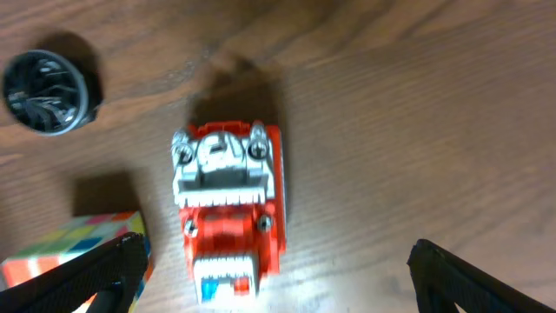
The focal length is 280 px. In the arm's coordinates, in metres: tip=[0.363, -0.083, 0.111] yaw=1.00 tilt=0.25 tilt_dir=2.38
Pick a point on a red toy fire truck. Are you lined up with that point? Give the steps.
Red toy fire truck: pixel (227, 153)
Going straight down, the gripper lands at: (270, 198)
Offset right in the picture ≈ -0.023 m
Offset up in the picture ≈ 0.026 m
Picture right, in the arm's axes = (cos(yaw), sin(yaw)) = (cos(1.00), sin(1.00)) = (0.540, 0.841)
Picture up, in the arm's axes = (-sin(yaw), cos(yaw)) = (-0.841, 0.540)
Move = offset right · picture right + offset up · picture up = -0.023 · (0.540, 0.841) + 0.026 · (-0.841, 0.540) = (-0.034, -0.005) m
New position = tip + move = (0.363, -0.083) + (-0.034, -0.005) = (0.329, -0.088) m
Distance to move = √((-0.034)² + (-0.005)²) = 0.034 m
Lined up (within 0.02 m)? 0.034 ≥ 0.02, so no
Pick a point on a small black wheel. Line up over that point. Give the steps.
Small black wheel: pixel (47, 92)
Going straight down, the gripper lands at: (270, 198)
Offset right in the picture ≈ -0.139 m
Offset up in the picture ≈ 0.058 m
Picture right, in the arm's axes = (cos(yaw), sin(yaw)) = (cos(1.00), sin(1.00)) = (0.540, 0.841)
Picture up, in the arm's axes = (-sin(yaw), cos(yaw)) = (-0.841, 0.540)
Move = offset right · picture right + offset up · picture up = -0.139 · (0.540, 0.841) + 0.058 · (-0.841, 0.540) = (-0.124, -0.086) m
New position = tip + move = (0.363, -0.083) + (-0.124, -0.086) = (0.239, -0.169) m
Distance to move = √((-0.124)² + (-0.086)²) = 0.151 m
Already lined up (within 0.02 m)? 0.151 ≥ 0.02, so no
